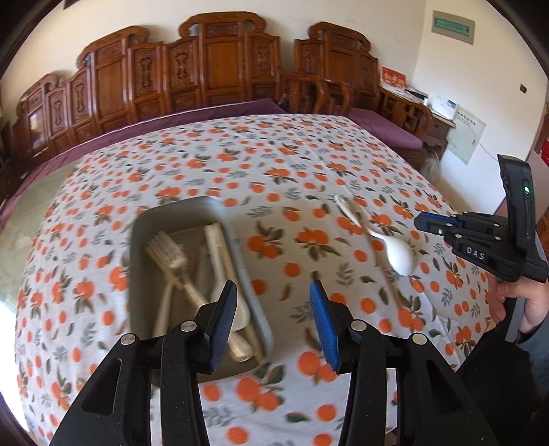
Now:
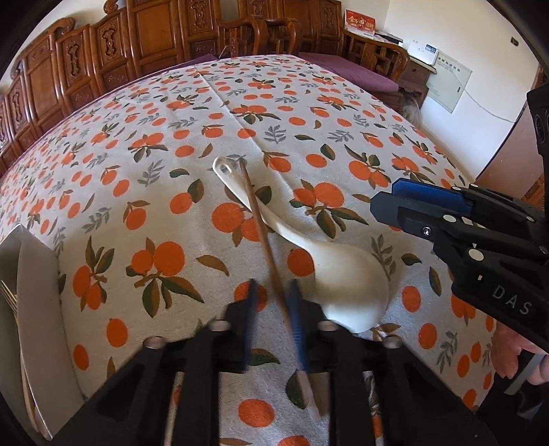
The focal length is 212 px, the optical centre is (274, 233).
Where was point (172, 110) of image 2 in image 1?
[284, 154]
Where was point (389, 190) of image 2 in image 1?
[413, 221]
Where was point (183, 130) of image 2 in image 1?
[301, 172]
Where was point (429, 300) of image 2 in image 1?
[433, 271]
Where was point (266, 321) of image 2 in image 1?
[368, 266]
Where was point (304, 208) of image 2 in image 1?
[376, 224]
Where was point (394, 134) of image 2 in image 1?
[416, 189]
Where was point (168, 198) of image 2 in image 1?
[310, 209]
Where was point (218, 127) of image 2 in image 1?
[323, 175]
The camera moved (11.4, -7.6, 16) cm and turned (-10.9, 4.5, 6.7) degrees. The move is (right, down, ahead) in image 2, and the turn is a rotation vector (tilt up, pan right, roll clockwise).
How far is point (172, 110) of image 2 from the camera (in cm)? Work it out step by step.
Match in image 1: (284, 154)
Lens distortion: too large to triangulate
Depth by eye ≈ 24.5 cm
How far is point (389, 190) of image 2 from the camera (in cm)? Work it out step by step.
Match in image 1: (413, 221)
Lens distortion: too large to triangulate
Depth by eye ≈ 18.6 cm
